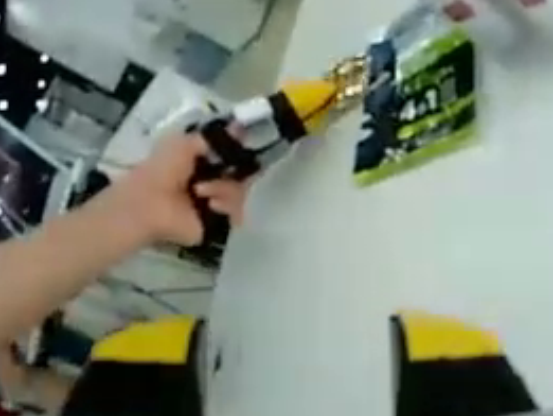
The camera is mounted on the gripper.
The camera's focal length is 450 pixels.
Distance from camera to the surface at column 217, row 75 minus distance to the surface at column 513, row 117: what is it?
1) 1.887 m
2) 8.259 m
3) 3.948 m
3)
I want the one farther from the camera, the surface at column 386, row 83 or the surface at column 157, row 62.
1) the surface at column 386, row 83
2) the surface at column 157, row 62
2)
Estimate the depth separation of the surface at column 3, row 325 relative to the surface at column 509, row 60.
1) 0.081 m
2) 0.143 m
1)
